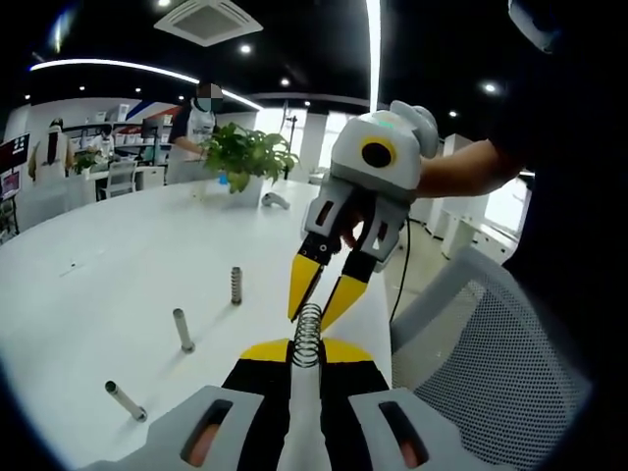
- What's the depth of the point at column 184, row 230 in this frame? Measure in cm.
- It's about 47.9cm away.
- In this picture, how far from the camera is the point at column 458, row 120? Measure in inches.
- Approximately 125.7in.
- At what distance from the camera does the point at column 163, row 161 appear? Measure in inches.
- The depth is 120.4in.
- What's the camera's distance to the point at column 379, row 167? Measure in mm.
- Around 146mm.
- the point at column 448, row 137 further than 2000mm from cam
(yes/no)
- Yes
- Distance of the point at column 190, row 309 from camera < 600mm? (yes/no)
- Yes
